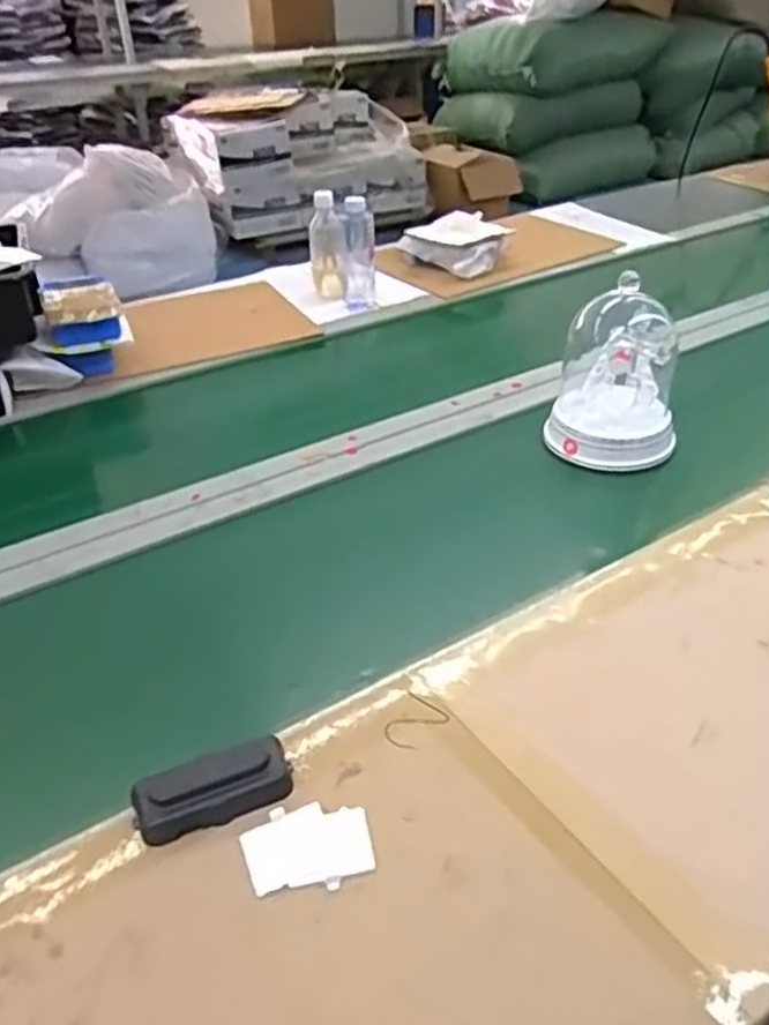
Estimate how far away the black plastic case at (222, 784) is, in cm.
56.4
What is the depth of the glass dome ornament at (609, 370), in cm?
95.8
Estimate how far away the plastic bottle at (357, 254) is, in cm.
138.9
